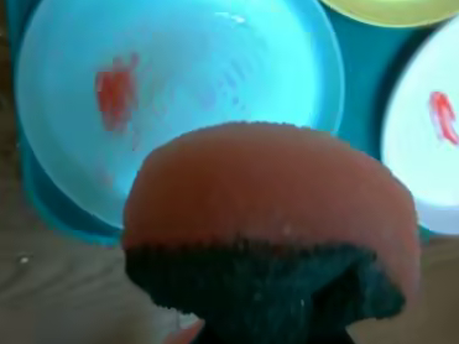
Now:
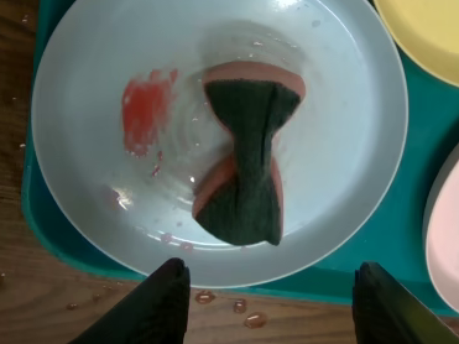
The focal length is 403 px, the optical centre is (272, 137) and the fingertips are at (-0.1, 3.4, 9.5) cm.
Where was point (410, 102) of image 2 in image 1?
[341, 50]
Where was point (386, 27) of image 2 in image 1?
out of view
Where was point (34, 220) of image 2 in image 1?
[42, 206]
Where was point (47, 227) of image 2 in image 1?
[55, 210]
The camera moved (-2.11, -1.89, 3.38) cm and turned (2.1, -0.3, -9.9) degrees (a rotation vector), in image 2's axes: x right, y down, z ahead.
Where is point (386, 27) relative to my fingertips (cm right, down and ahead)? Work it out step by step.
Match in image 1: out of view, so can't triangulate
Depth: about 19.3 cm
Right of the camera = (x - centre x) * depth / focal length = (386 - 272) * 19.3 / 403 = 5.5 cm
Down from the camera = (y - centre y) * depth / focal length = (27 - 137) * 19.3 / 403 = -5.3 cm
From the fingertips = (right, down, depth) - fingertips = (5.5, -5.3, 19.3) - (-0.1, 3.4, 9.5) = (5.6, -8.7, 9.8) cm
Between the fingers? no
